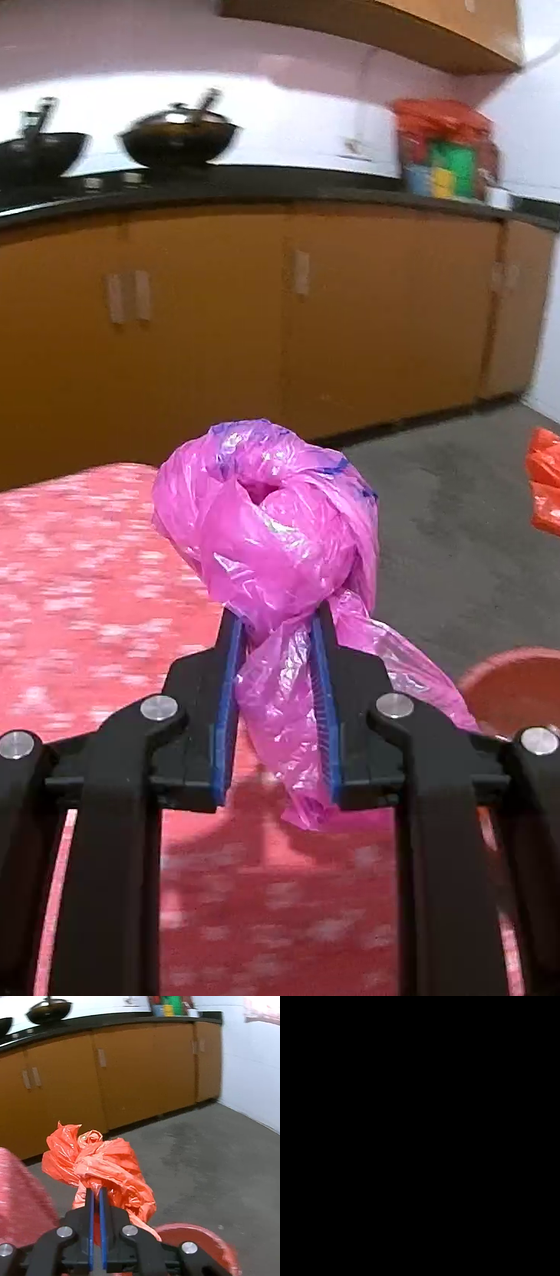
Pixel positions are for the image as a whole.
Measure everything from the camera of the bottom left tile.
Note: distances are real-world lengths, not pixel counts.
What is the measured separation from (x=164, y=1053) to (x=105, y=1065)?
1.416ft

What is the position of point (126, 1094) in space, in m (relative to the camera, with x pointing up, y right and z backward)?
(0.268, -0.079, -1.205)

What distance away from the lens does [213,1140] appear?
4.040 feet

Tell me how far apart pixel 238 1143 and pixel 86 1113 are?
1018 mm

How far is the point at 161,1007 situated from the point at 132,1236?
179.7cm

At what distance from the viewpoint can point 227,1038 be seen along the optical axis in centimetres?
139.2

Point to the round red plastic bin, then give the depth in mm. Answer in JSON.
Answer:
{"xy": [206, 1243], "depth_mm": 406}

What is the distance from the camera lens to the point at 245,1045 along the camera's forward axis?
4.181 feet

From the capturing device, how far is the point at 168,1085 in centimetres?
135.1

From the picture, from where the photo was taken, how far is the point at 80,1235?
0.073 meters

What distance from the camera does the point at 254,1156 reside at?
1071mm

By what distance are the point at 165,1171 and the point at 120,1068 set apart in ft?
2.129

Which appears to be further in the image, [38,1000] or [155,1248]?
[38,1000]

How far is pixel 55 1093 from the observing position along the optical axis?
96.7cm

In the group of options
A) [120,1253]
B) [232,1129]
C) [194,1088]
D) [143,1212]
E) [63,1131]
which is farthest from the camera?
[194,1088]

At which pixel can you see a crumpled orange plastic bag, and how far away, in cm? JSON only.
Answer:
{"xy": [97, 1161], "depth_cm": 12.6}

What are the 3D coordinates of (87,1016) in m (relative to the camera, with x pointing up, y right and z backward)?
(1.003, -0.379, -1.329)

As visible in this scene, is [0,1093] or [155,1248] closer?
[155,1248]

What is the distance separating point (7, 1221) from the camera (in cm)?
21.4
